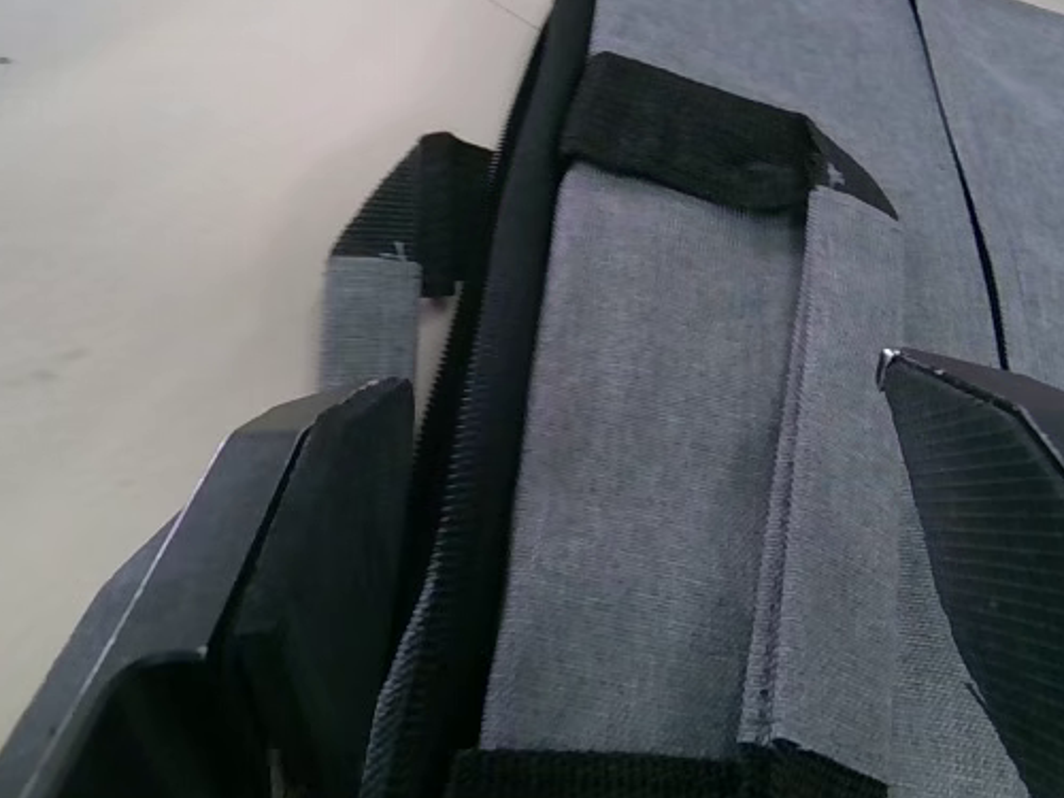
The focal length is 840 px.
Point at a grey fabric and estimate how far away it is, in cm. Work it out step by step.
Position in the image: (669, 288)
Endpoints: (523, 455), (767, 489)
Size in the image = √((767 − 523)² + (489 − 455)²) = 246 px
True size ≈ 3.5 cm
Distance from the camera = focal length × true size ÷ size in the image = 840 × 3.5 ÷ 246 = 12.0 cm
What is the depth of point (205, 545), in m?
0.062
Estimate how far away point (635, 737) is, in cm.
9.6
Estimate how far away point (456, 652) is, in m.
0.096
